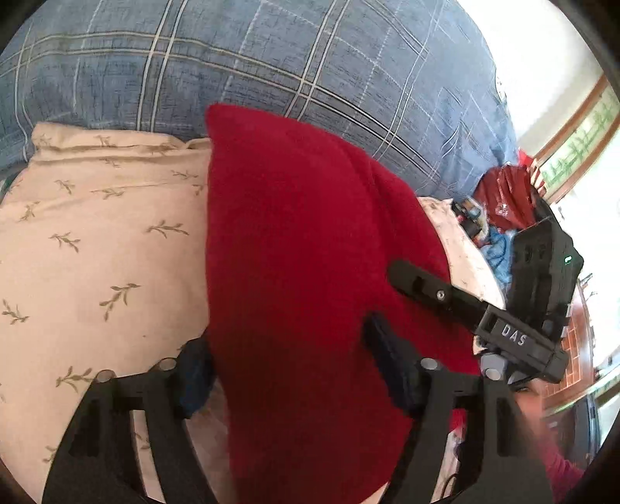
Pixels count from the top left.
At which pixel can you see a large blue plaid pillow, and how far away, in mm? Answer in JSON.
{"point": [271, 66], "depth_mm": 179}
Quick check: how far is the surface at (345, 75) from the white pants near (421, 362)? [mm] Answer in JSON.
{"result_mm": null}
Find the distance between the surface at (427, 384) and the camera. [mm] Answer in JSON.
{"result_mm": 64}
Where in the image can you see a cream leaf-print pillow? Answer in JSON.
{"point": [97, 252]}
